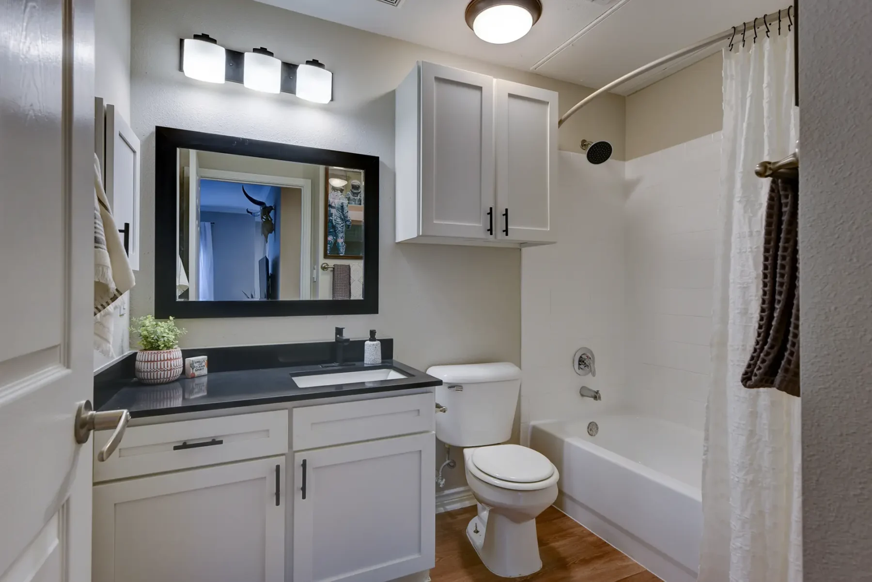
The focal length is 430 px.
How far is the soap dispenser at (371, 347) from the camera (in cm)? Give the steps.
Edge pixels: (371, 329), (373, 365)
Actual size ~ 16.7 cm
Apparent size = sqrt((373 - 371)**2 + (365 - 329)**2) = 36 px
Distance from the camera = focal length * actual size / apparent size = 430 * 16.7 / 36 = 199.5 cm
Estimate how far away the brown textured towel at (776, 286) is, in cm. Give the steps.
Edge pixels: (773, 177), (773, 388)
Actual size ~ 38.4 cm
Apparent size = 388 - 177 = 211 px
Distance from the camera = focal length * actual size / apparent size = 430 * 38.4 / 211 = 78.3 cm
